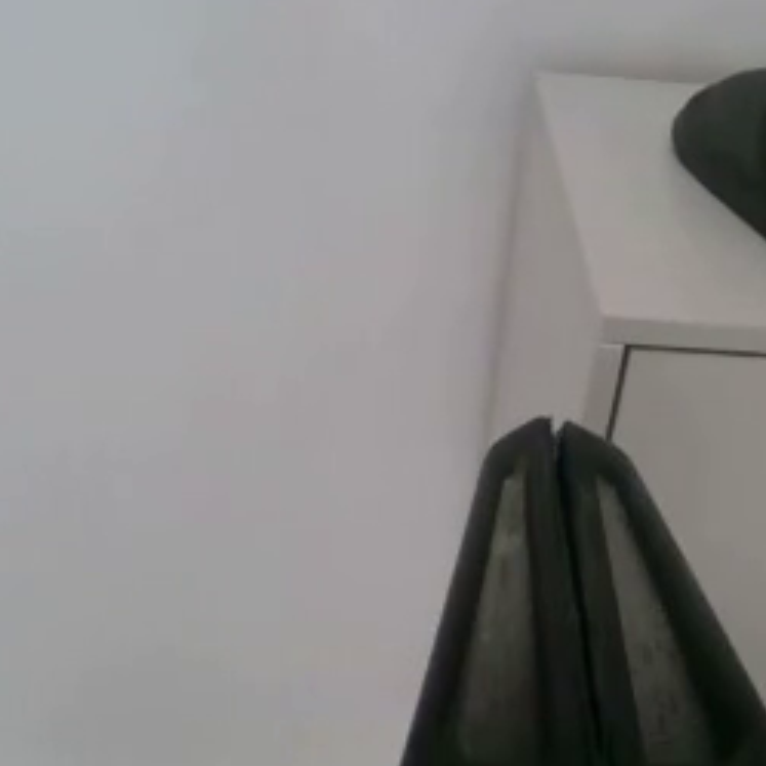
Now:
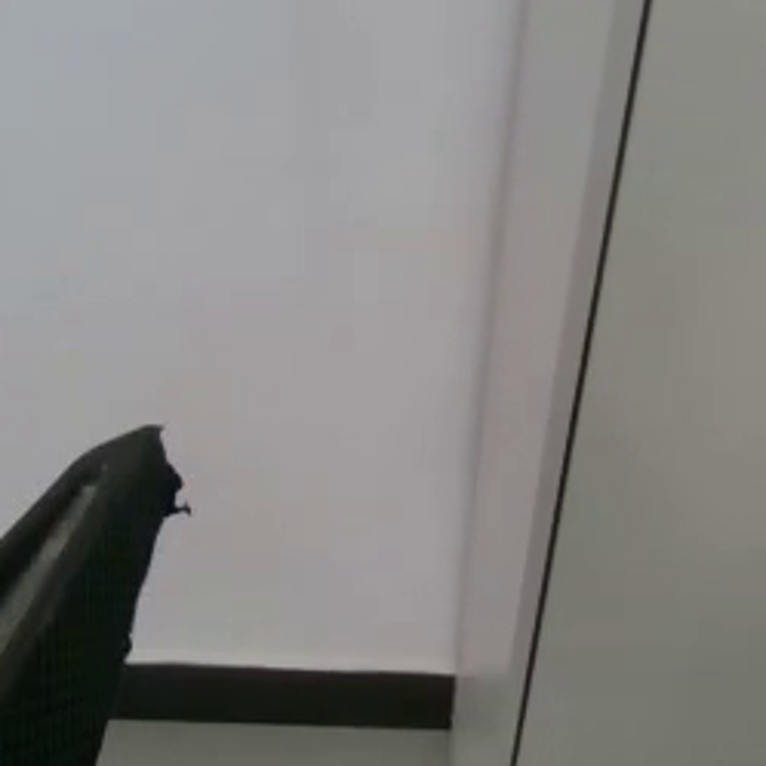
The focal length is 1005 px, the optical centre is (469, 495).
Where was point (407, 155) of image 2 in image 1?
[396, 406]
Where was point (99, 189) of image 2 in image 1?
[111, 433]
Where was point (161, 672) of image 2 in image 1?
out of view
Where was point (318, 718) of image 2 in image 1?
out of view
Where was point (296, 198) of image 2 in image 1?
[294, 439]
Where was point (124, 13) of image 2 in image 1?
[135, 294]
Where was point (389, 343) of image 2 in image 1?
[379, 554]
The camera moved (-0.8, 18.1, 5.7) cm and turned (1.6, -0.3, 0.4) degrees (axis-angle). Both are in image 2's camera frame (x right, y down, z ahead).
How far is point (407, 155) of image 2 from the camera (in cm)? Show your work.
In image 1: (396, 406)
Lens distortion: small
With the camera's turn undone = (396, 406) rotated by (-1.6, 0.3, -0.4) degrees = (401, 435)
Disparity in y = 435 - 155 = 280 px
Pixels from centre = 435 - 495 = -60 px
Depth = (focal length * move down - pixels from centre * move ahead) / disparity = (1005 * 18.1 - (-60) * 5.7) / 280 = (18190.5 - (-342)) / 280 = 18532.5 / 280 = 66.2 cm
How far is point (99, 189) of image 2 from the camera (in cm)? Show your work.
In image 1: (111, 433)
Lens distortion: small
With the camera's turn undone = (111, 433) rotated by (-1.6, 0.3, -0.4) degrees = (117, 464)
Disparity in y = 464 - 189 = 275 px
Pixels from centre = 464 - 495 = -31 px
Depth = (focal length * move down - pixels from centre * move ahead) / disparity = (1005 * 18.1 - (-31) * 5.7) / 275 = (18190.5 - (-176.7)) / 275 = 18367.2 / 275 = 66.8 cm
